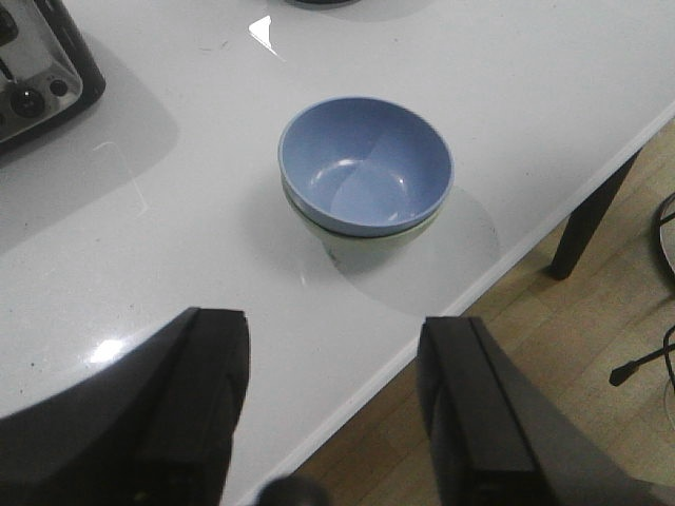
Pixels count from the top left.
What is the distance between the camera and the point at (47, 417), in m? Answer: 0.073 metres
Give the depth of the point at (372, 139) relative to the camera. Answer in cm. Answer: 44.7 centimetres
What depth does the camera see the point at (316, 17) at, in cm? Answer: 60.4 centimetres
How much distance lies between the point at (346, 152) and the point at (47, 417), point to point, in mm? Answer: 390 millimetres
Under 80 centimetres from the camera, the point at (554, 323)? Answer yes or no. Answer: no
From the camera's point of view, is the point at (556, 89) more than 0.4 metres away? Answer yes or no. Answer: yes
